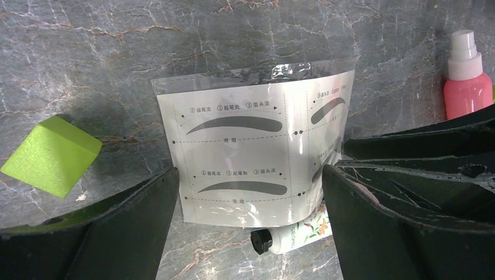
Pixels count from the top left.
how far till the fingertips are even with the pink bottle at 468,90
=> 8.9 centimetres
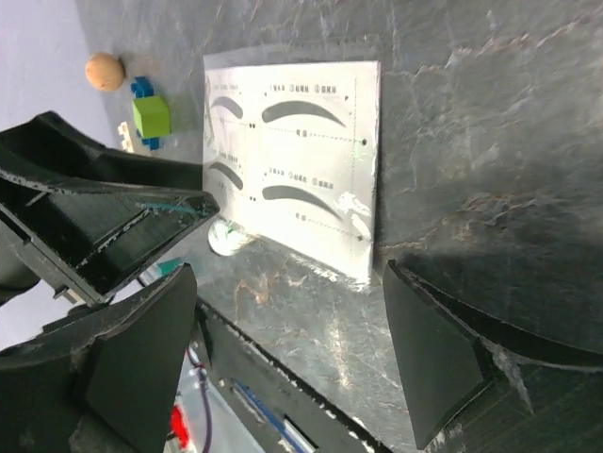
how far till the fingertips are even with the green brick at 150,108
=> 21.0 centimetres
